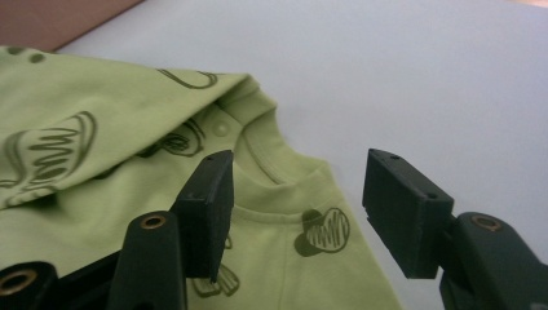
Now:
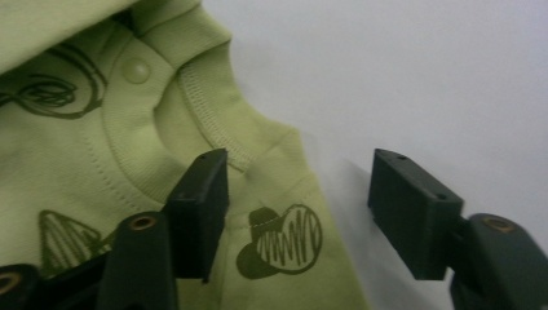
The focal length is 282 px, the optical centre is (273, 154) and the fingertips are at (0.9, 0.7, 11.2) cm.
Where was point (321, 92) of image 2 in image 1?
[339, 136]
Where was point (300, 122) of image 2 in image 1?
[326, 156]
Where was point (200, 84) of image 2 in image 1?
[258, 136]
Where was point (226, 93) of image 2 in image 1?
[274, 141]
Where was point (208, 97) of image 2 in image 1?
[263, 143]
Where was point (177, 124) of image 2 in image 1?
[245, 162]
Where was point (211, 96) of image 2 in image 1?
[264, 143]
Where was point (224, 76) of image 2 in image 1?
[272, 130]
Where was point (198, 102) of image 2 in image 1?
[256, 147]
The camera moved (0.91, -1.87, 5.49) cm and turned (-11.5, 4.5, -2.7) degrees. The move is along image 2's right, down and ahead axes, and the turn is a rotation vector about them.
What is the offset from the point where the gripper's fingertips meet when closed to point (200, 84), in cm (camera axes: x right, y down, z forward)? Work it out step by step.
Match in image 1: (258, 136)
Lens distortion: small
Corrected for the turn = (258, 136) rotated by (11.5, -4.5, 2.7) degrees = (237, 76)
Shift in x = 237 - 200 = 37 px
Pixels from centre = 237 - 273 = -36 px
Depth = (focal length * move right - pixels from centre * move ahead) / shift = (282 * 0.91 - (-36) * 5.49) / 37 = (256.62 - (-197.64)) / 37 = 454.26 / 37 = 12.3 cm
Right of the camera = (x - centre x) * depth / focal length = (200 - 273) * 12.3 / 282 = -3.2 cm
Down from the camera = (y - centre y) * depth / focal length = (84 - 154) * 12.3 / 282 = -3.1 cm
From the fingertips = (right, down, depth) - fingertips = (-3.2, -3.1, 12.3) - (0.9, 0.7, 11.2) = (-4.1, -3.8, 1.1) cm
Between the fingers? no
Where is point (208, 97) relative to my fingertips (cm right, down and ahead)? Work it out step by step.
Match in image 1: (263, 143)
Lens distortion: small
Corrected for the turn = (263, 143) rotated by (11.5, -4.5, 2.7) degrees = (242, 84)
Shift in x = 242 - 208 = 34 px
Pixels from centre = 242 - 273 = -31 px
Depth = (focal length * move right - pixels from centre * move ahead) / shift = (282 * 0.91 - (-31) * 5.49) / 34 = (256.62 - (-170.19)) / 34 = 426.81 / 34 = 12.6 cm
Right of the camera = (x - centre x) * depth / focal length = (208 - 273) * 12.6 / 282 = -2.9 cm
Down from the camera = (y - centre y) * depth / focal length = (97 - 154) * 12.6 / 282 = -2.5 cm
From the fingertips = (right, down, depth) - fingertips = (-2.9, -2.5, 12.6) - (0.9, 0.7, 11.2) = (-3.8, -3.2, 1.4) cm
Between the fingers? no
